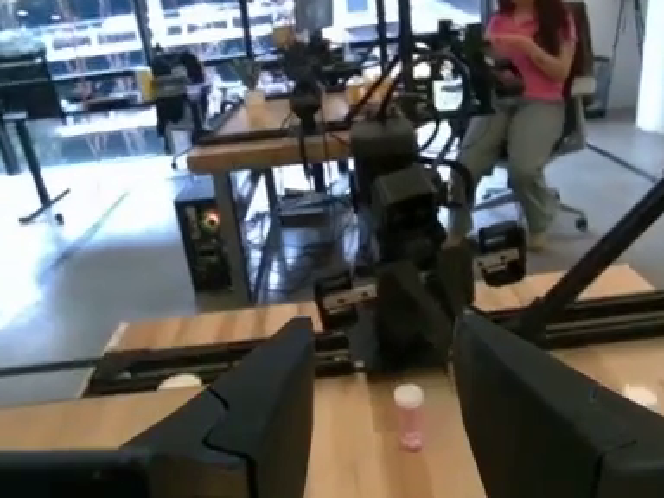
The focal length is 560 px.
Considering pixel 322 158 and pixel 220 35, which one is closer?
pixel 322 158

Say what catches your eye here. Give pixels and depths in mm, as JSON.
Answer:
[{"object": "person", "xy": [523, 47], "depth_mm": 2379}]

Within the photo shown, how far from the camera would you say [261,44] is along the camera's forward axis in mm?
3926

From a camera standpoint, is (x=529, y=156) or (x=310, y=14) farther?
(x=310, y=14)

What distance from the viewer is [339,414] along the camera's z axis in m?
0.608

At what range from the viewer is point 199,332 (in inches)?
30.93

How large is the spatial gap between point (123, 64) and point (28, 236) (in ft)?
4.848

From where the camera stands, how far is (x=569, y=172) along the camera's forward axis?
3.790 m

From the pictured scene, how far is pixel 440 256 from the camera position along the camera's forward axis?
0.453 m

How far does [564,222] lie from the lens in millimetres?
3065

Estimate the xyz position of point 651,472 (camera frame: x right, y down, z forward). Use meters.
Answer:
(0.029, 0.020, 0.050)

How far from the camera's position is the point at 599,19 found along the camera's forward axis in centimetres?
423.3

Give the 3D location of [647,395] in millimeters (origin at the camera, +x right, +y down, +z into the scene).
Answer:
(324, 150, 573)

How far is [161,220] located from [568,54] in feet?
8.631

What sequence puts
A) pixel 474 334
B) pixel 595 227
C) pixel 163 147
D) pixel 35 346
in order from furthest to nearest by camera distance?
pixel 163 147 → pixel 595 227 → pixel 35 346 → pixel 474 334

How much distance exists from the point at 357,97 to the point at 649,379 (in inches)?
66.77

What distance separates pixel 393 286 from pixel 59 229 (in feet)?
12.869

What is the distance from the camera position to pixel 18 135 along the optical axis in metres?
4.112
